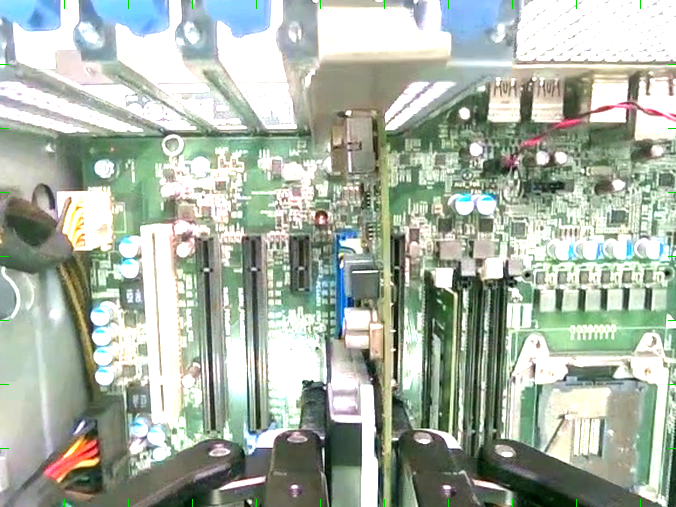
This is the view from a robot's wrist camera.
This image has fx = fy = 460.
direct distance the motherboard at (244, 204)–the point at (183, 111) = 5.8 cm
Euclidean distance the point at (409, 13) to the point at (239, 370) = 16.8 cm
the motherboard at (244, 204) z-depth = 20.2 cm
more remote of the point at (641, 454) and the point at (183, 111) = The point at (641, 454)
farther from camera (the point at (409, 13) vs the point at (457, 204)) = The point at (457, 204)
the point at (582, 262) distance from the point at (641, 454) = 10.0 cm
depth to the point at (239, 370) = 20.9 cm
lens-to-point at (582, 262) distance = 21.4 cm
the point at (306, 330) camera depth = 21.0 cm
